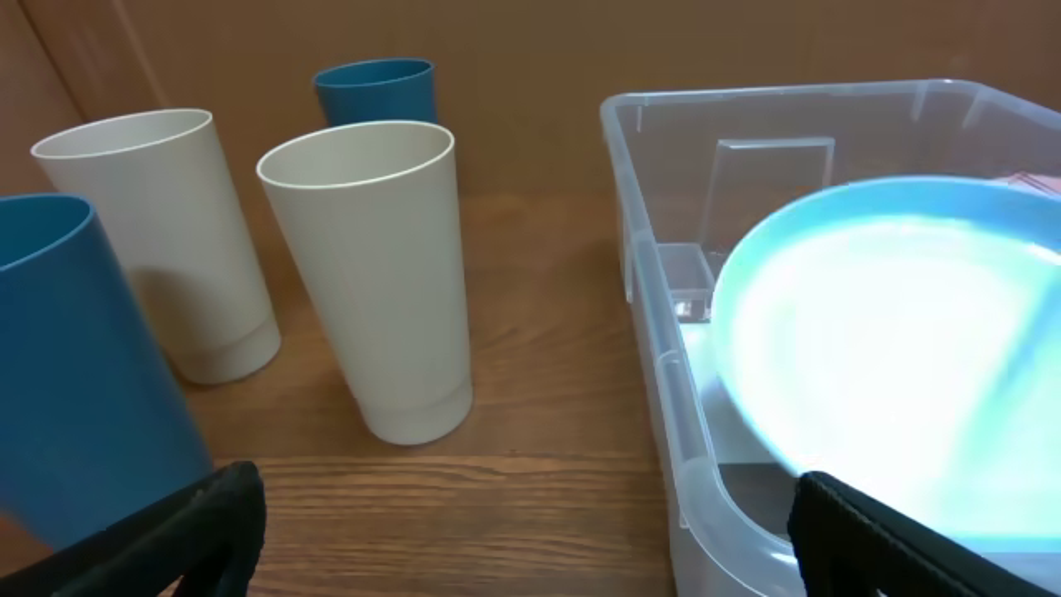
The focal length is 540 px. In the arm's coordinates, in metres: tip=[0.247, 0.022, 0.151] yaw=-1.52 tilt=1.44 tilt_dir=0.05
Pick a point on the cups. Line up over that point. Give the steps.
Cups: at (373, 284)
Where the gripper would land: below the picture
Error right in the picture ≈ -0.073 m
Error up in the picture ≈ 0.146 m
Picture right, in the arm's axes = (cos(yaw), sin(yaw)) = (cos(-1.52), sin(-1.52)) = (0.051, -0.999)
Picture up, in the arm's axes = (-sin(yaw), cos(yaw)) = (0.999, 0.051)
Move = error right · picture right + error up · picture up = -0.073 · (0.051, -0.999) + 0.146 · (0.999, 0.051) = (0.142, 0.080) m
New position = tip + move = (0.247, 0.022) + (0.142, 0.080) = (0.389, 0.102) m
Distance to move = √(0.142² + 0.080²) = 0.163 m
Lined up to begin with (within 0.02 m)? 0.163 ≥ 0.02, so no
